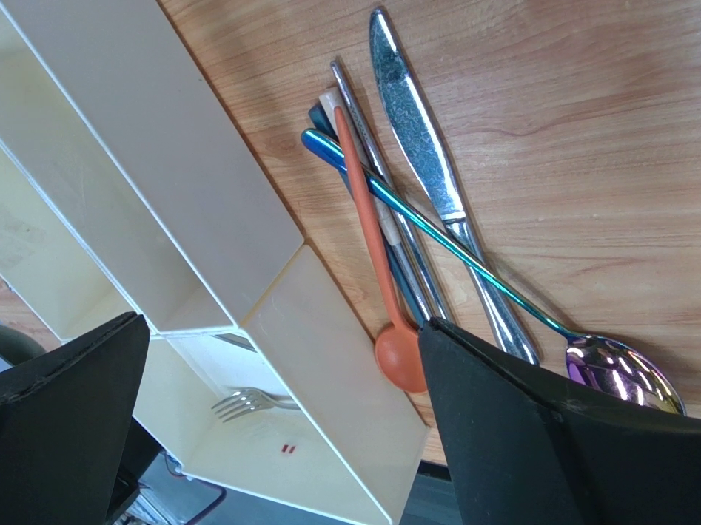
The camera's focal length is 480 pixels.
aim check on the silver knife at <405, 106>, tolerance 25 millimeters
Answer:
no
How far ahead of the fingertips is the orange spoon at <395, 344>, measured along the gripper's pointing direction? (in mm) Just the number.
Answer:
57
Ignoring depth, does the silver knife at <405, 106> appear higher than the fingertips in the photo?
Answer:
yes
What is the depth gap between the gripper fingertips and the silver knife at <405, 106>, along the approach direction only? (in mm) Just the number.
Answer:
89
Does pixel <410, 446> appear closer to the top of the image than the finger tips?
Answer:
no
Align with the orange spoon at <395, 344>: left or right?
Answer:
right
